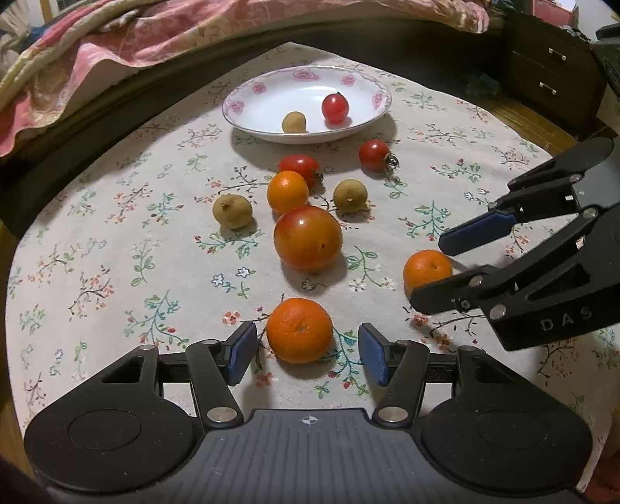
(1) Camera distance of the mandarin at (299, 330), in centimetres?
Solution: 13.5 centimetres.
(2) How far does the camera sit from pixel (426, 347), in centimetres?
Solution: 9.7 centimetres.
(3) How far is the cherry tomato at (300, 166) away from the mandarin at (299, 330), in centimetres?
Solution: 14.2 centimetres.
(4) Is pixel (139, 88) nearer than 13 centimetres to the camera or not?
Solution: Nope.
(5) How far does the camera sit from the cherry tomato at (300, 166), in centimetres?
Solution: 22.5 centimetres.
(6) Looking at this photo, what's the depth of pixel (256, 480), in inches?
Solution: 1.6 inches.
